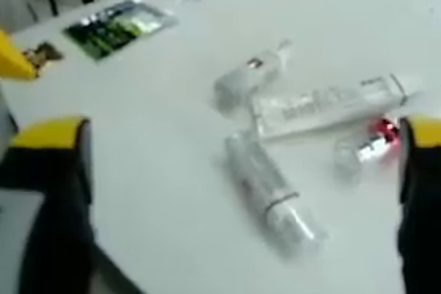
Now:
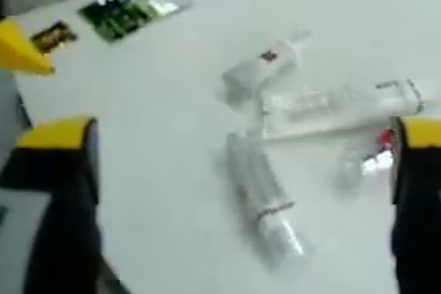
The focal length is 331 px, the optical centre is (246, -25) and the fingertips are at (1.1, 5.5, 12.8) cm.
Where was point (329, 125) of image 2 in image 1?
[322, 121]
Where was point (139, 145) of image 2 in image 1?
[136, 152]
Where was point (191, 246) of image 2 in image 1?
[201, 243]
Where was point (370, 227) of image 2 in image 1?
[374, 213]
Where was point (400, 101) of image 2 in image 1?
[384, 94]
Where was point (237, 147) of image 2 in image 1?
[235, 147]
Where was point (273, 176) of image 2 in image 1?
[275, 170]
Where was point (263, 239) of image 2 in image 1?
[274, 229]
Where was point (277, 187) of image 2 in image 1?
[281, 179]
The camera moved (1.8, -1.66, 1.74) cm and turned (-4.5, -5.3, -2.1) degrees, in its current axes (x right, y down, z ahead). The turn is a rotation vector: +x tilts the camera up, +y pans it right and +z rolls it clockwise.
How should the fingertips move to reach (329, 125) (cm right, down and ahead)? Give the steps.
Same point in image 1: (322, 121)
Lens distortion: noticeable, but triangulation still works here
Corrected for the turn = (322, 121) rotated by (4.5, 5.3, 2.1) degrees = (347, 97)
Disparity in y = 97 - 125 = -28 px
Pixels from centre = 97 - (-25) = 122 px
Depth = (focal length * move down - pixels from centre * move ahead) / disparity = (331 * (-1.66) - 122 * 1.74) / (-28) = (-549.46 - 212.28) / (-28) = -761.74 / (-28) = 27.2 cm
Right of the camera ~ 7.6 cm
Down from the camera ~ 13.6 cm
Offset = (right, down, depth) - fingertips = (7.6, 13.6, 27.2) - (1.1, 5.5, 12.8) = (6.5, 8.1, 14.4) cm
Between the fingers? no
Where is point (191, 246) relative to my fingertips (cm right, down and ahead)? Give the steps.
Same point in image 1: (201, 243)
Lens distortion: too large to triangulate
Estimated depth ~ 17.8 cm
Right of the camera ~ -4.0 cm
Down from the camera ~ 19.8 cm
Offset = (right, down, depth) - fingertips = (-4.0, 19.8, 17.8) - (1.1, 5.5, 12.8) = (-5.1, 14.3, 5.0) cm
Between the fingers? no
